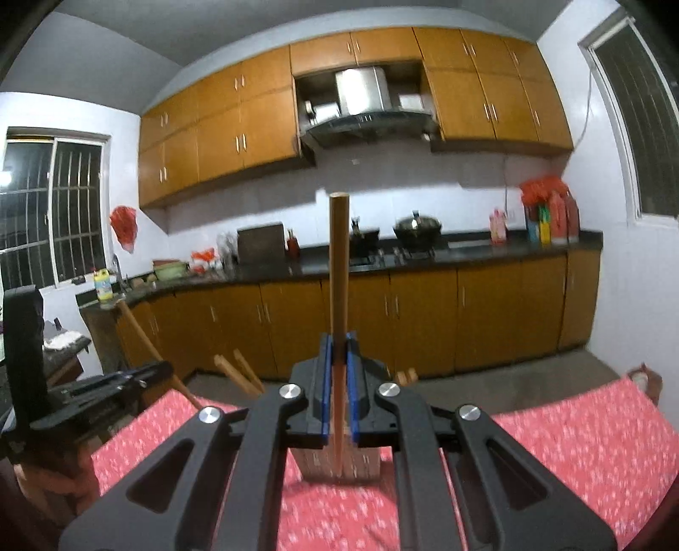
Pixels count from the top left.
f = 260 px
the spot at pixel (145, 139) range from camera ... 5.6ft
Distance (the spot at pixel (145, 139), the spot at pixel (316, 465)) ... 9.0ft
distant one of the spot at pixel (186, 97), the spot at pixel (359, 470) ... the spot at pixel (186, 97)
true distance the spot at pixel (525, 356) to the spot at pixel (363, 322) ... 3.7ft
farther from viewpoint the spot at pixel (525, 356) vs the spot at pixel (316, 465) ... the spot at pixel (525, 356)
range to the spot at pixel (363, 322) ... 4.8ft
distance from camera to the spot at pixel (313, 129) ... 4.7ft
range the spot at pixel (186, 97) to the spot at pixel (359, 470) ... 8.4ft
